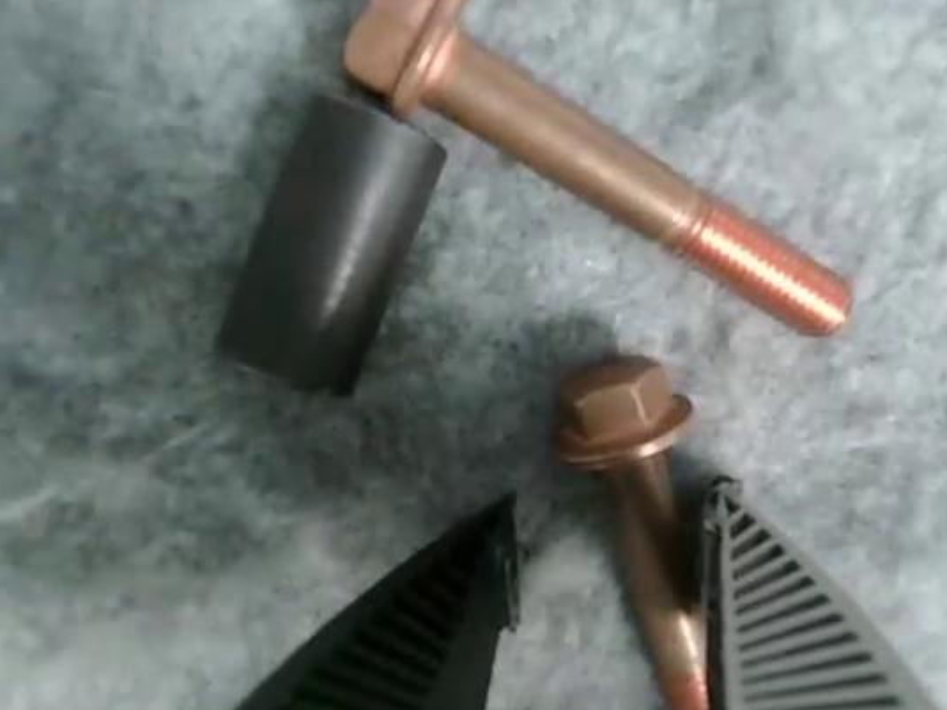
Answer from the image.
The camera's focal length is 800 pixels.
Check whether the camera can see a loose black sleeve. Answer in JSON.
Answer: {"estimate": true}
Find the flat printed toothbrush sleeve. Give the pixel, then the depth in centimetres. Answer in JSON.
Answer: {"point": null, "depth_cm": null}
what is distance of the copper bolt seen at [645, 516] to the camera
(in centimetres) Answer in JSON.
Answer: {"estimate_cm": 11.3}
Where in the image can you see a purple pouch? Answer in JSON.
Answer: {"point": null}
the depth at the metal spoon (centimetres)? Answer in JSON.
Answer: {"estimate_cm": null}
